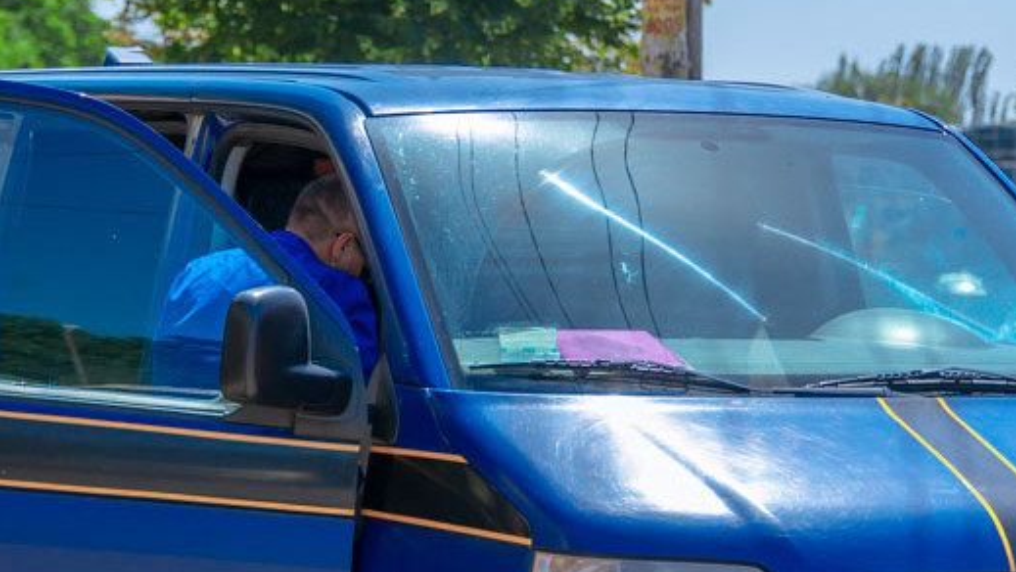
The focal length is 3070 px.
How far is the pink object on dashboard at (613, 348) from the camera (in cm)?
586.3
